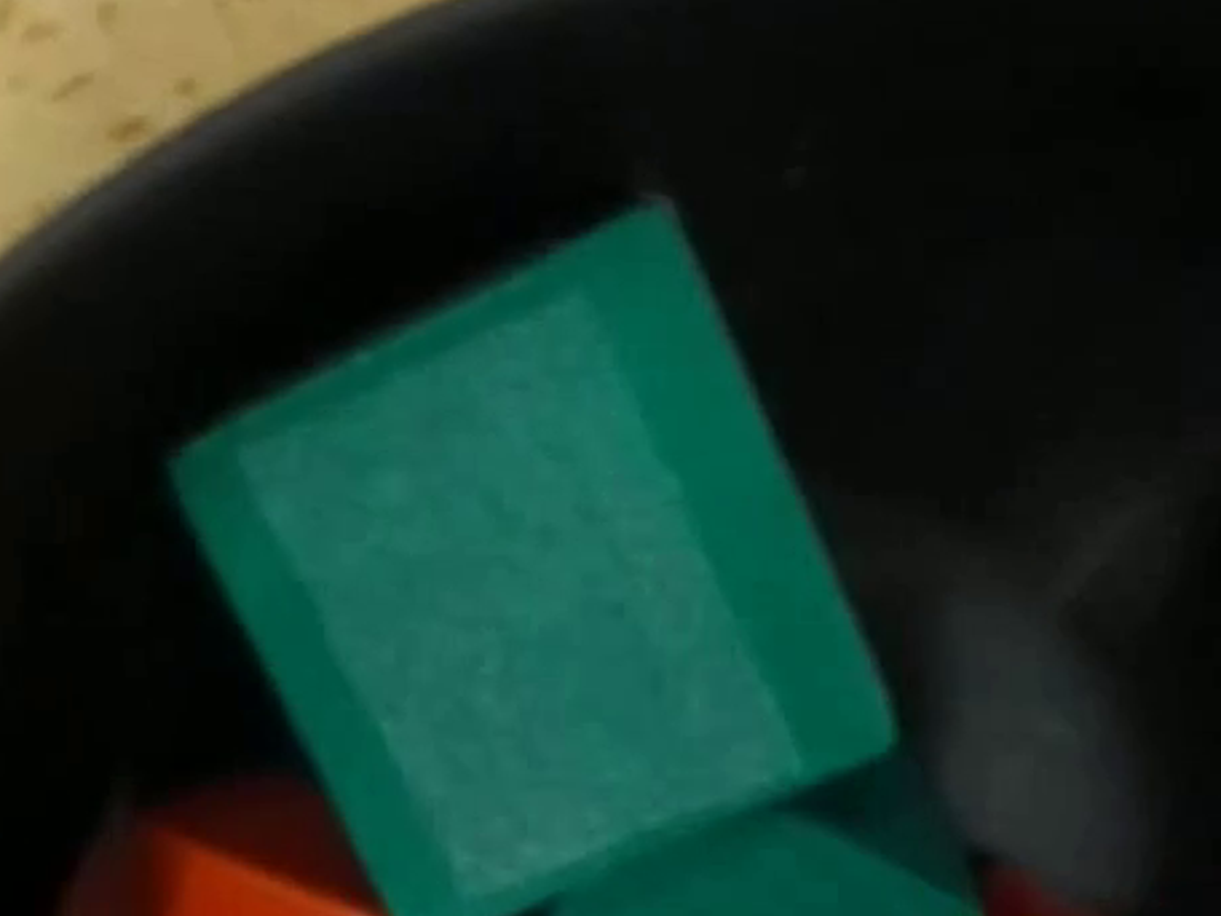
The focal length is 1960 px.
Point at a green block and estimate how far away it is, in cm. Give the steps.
Position in the image: (496, 512)
Edges: (408, 322), (663, 839)
Apparent span = √((663 − 408)² + (839 − 322)²) = 576 px
True span ≈ 3.8 cm
Distance from the camera = focal length × true span ÷ apparent span = 1960 × 3.8 ÷ 576 = 12.9 cm
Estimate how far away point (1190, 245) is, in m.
0.144
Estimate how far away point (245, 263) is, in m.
0.121
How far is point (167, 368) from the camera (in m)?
0.127
